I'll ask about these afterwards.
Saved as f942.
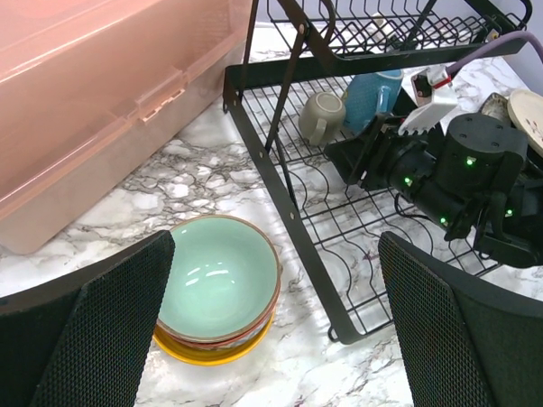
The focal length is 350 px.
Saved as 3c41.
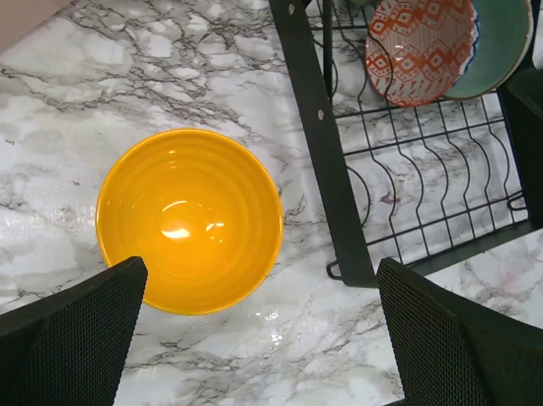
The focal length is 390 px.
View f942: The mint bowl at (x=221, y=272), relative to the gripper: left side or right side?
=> From what I can see, left.
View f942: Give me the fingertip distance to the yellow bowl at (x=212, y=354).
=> It's 20.8 centimeters.
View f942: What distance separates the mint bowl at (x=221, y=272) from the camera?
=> I'd estimate 33.5 centimeters.
